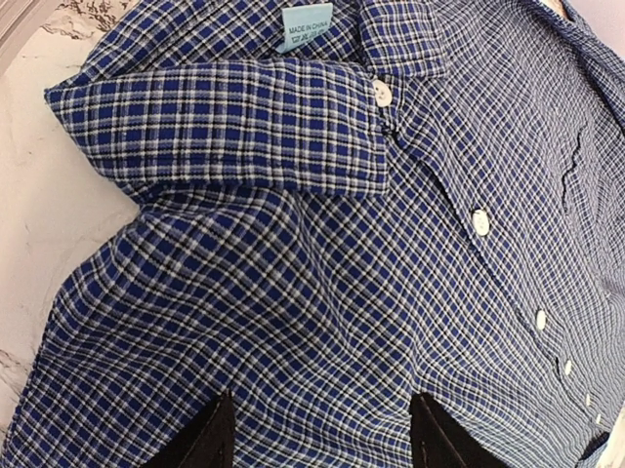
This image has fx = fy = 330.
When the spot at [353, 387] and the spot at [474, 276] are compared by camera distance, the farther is the spot at [474, 276].
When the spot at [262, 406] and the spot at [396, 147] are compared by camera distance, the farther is the spot at [396, 147].
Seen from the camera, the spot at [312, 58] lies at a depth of 12 centimetres.
